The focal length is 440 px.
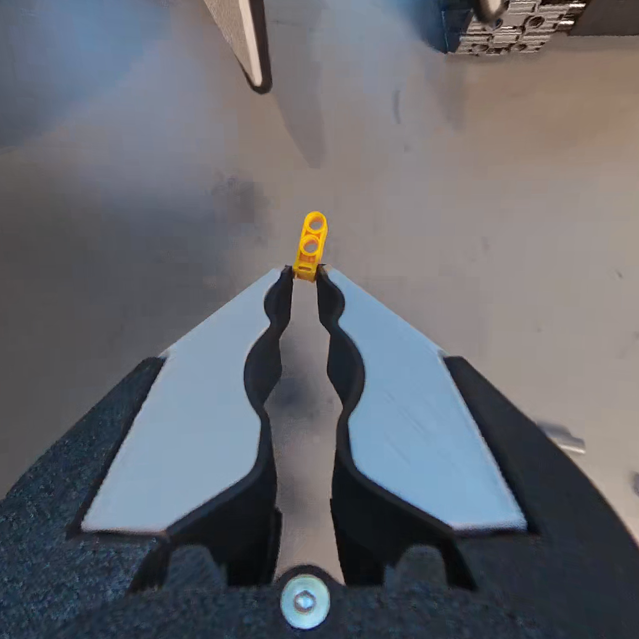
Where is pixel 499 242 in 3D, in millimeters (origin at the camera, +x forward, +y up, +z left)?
(183, 32, -73)

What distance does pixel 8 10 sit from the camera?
20.5cm

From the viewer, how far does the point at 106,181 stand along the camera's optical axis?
188mm

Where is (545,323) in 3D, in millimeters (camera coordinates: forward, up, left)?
(176, -1, -88)

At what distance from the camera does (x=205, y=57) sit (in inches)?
7.89

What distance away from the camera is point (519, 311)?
17.8cm

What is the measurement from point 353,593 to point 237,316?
69 millimetres

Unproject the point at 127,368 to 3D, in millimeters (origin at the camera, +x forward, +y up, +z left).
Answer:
(173, -19, 76)

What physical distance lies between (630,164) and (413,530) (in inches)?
7.70

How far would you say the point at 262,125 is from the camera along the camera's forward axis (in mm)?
194

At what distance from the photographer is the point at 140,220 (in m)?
0.18

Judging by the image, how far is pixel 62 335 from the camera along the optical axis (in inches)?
6.90

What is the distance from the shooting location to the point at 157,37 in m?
0.20

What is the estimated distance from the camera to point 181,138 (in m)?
0.19
